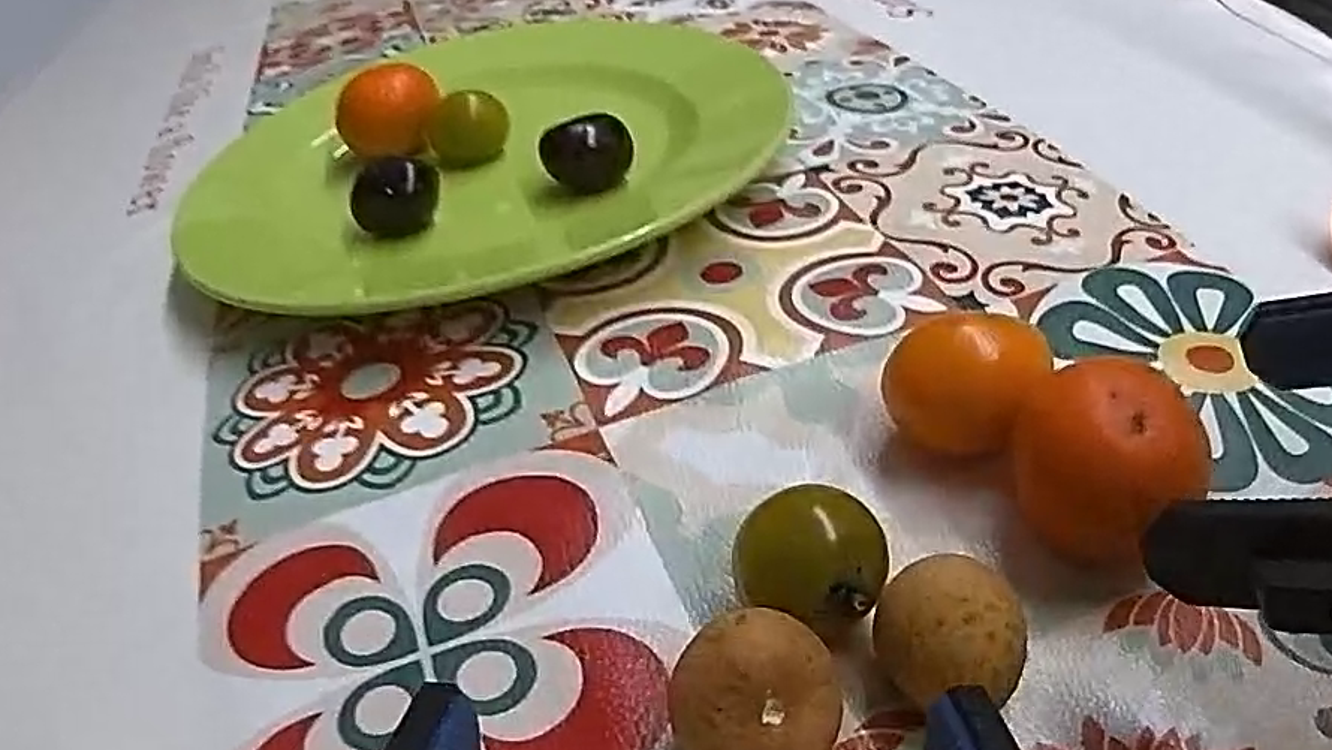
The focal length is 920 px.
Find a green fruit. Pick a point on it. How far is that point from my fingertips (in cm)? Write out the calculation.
Where the fingertips would meet: at (698, 705), depth ≈ 13.1 cm
Green fruit: at (805, 547), depth ≈ 15.1 cm
Forward = object depth − fingertip depth = 15.1 − 13.1 = 2.0 cm
Right of the fingertips ≈ 1.8 cm
Down from the fingertips ≈ -2.1 cm
Straight-line distance = √(forward² + right² + down²) = √(2.0² + 1.8² + (-2.1)²) = 3.4 cm
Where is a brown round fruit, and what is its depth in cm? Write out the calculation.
Location: (756, 702)
Edge pixels: (681, 653), (831, 747)
Apparent size = √((831 − 681)² + (747 − 653)²) = 177 px
Actual size ≈ 2.7 cm
Distance from the camera = focal length × actual size ÷ apparent size = 920 × 2.7 ÷ 177 = 14.0 cm
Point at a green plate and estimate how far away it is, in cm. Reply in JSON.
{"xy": [265, 235], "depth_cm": 27.0}
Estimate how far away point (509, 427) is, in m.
0.210
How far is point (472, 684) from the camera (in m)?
0.162
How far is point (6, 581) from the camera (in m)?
0.187
